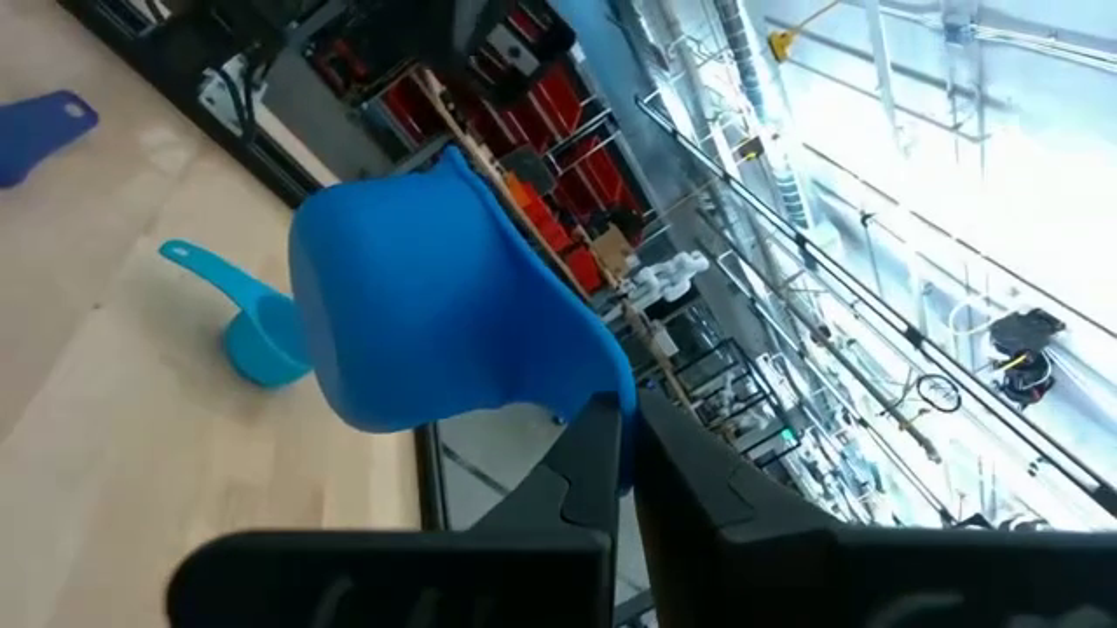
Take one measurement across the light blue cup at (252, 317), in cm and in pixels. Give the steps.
Actual size: about 10.9 cm
Edge pixels: (210, 251), (293, 380)
Apparent size = sqrt((293 - 210)^2 + (380 - 251)^2) = 153 px
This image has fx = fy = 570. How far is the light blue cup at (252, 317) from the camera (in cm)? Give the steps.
Depth = focal length * actual size / apparent size = 570 * 10.9 / 153 = 40.6 cm
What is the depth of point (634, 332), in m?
3.815
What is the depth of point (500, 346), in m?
0.130
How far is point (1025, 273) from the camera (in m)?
3.256
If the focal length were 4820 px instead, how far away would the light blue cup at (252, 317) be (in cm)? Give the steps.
Depth = focal length * actual size / apparent size = 4820 * 10.9 / 153 = 343.4 cm
